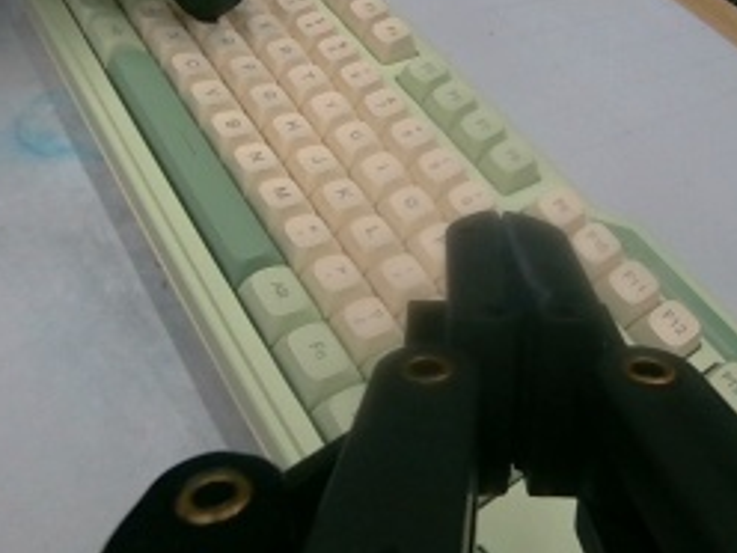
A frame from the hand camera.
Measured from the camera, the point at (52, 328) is 22 cm away.
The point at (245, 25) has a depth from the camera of 28 cm.
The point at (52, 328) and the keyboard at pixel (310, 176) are 9 cm apart.
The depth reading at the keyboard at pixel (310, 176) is 23 cm.
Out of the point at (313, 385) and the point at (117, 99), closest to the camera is the point at (313, 385).
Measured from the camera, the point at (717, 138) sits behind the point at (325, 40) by 6 cm.
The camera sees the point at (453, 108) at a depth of 25 cm.
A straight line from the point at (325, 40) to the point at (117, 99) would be 9 cm long.
